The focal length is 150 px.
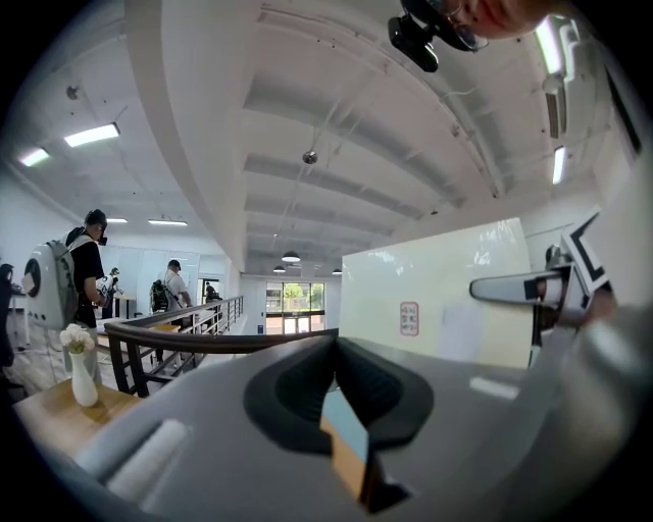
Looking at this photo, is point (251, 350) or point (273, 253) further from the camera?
point (273, 253)

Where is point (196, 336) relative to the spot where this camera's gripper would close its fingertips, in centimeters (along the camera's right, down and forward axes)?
(-60.0, 29.2, 40.1)

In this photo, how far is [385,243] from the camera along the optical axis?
6374 mm

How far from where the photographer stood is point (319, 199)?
13.332ft

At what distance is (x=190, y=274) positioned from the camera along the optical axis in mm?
3863

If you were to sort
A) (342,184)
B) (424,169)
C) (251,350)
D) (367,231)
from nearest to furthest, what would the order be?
(251,350) → (424,169) → (342,184) → (367,231)

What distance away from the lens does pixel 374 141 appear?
7.253 ft

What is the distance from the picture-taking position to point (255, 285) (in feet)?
20.981

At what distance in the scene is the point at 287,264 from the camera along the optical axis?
6801mm

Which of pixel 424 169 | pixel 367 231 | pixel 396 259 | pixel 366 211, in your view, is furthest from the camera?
pixel 367 231

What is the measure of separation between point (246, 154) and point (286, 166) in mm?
839

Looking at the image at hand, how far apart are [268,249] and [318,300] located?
327.2 centimetres

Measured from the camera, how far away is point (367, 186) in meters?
3.553

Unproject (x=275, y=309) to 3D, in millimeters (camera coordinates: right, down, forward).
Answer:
(-2430, 2260, 6513)

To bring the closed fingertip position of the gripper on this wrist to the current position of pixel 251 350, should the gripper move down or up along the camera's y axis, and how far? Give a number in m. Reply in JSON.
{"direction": "down", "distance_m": 0.363}

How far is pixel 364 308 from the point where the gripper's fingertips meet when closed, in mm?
161

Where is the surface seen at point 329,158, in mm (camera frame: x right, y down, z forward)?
(-20, -1833, 2499)

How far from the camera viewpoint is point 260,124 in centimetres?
179.7

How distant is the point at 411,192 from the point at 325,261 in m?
4.717

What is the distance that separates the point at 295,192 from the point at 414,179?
2843 mm

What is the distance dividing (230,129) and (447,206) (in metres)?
5.549

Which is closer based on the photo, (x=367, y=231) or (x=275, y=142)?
(x=275, y=142)

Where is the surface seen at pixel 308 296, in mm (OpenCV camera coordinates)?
(-999, 1723, 7002)

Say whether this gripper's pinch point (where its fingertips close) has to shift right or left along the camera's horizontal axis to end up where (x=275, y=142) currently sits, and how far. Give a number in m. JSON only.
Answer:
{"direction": "left", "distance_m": 0.950}

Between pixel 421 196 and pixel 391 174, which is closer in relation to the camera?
pixel 391 174

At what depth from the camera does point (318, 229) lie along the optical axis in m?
5.578

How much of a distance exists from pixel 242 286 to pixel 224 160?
5.805 meters
